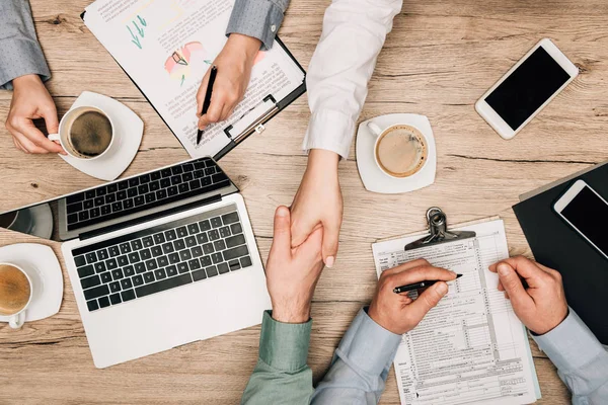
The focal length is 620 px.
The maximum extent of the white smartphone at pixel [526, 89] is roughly 0.151 metres.
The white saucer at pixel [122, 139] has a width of 0.126 metres.
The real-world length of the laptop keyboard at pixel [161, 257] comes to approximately 0.257 metres.
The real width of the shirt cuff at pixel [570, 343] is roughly 0.106 metres.
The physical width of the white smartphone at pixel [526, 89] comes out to 0.075 metres.
